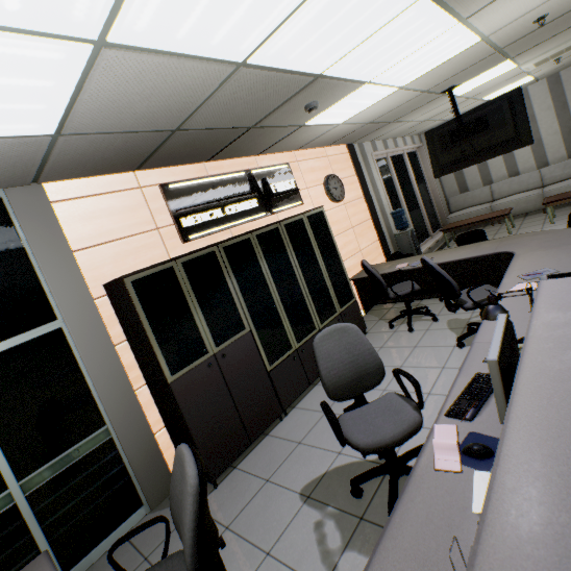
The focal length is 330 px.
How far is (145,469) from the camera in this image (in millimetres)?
3348

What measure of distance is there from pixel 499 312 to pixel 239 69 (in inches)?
94.8

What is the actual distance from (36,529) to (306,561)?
85.6 inches

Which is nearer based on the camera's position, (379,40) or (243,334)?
(379,40)

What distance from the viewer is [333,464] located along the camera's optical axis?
3.07m

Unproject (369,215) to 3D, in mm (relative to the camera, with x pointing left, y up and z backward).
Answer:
(-1840, 1569, -7314)

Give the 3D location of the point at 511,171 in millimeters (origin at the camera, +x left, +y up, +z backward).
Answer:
(-6522, 3331, -9650)

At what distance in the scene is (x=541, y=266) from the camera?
3.55m

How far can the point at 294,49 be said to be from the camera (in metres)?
2.34

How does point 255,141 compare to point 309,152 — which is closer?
point 255,141

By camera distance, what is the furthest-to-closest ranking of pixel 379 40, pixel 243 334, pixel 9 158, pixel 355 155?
1. pixel 355 155
2. pixel 243 334
3. pixel 379 40
4. pixel 9 158

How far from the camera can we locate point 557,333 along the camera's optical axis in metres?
1.58

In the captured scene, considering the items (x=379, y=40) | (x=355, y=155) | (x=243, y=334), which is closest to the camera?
(x=379, y=40)

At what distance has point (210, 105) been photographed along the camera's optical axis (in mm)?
2735

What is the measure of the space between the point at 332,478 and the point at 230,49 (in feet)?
10.9

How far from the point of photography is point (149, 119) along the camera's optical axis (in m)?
2.56

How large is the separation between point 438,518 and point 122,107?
9.62 ft

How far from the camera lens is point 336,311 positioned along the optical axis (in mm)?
5040

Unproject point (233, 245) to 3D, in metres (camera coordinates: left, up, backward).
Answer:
(0.60, 0.48, -3.85)

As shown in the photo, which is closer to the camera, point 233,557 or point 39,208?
point 233,557

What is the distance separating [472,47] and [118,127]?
4065 millimetres

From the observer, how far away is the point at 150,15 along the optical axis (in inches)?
59.9

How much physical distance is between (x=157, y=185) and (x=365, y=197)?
4.75 metres
